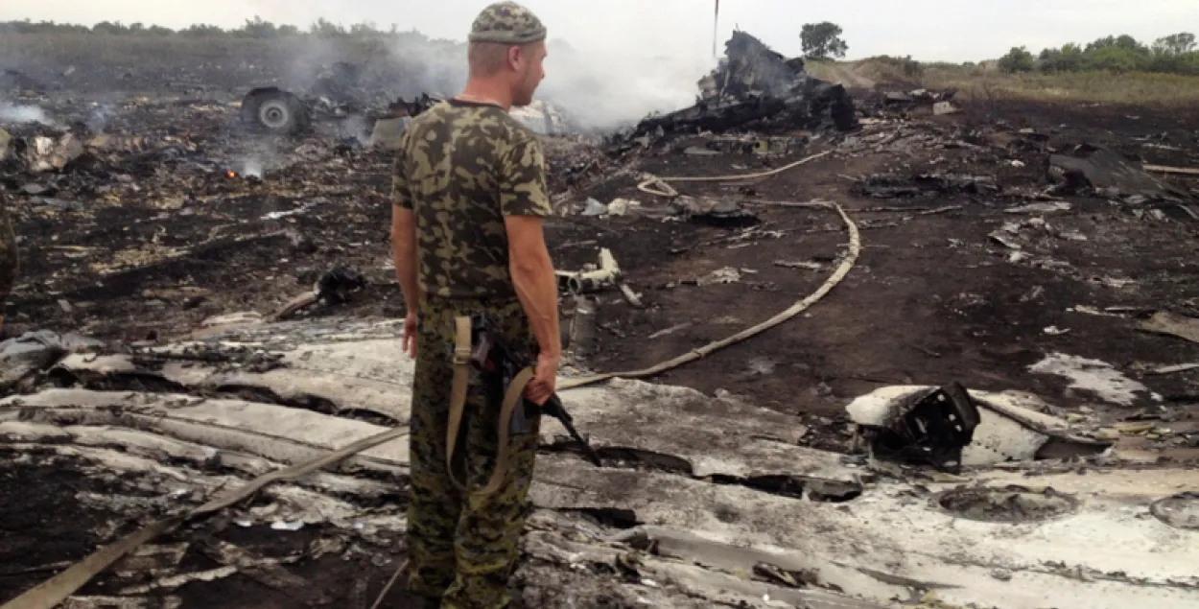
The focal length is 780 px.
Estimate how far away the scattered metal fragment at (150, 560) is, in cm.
272.9
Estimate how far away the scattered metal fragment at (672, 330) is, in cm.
609.2
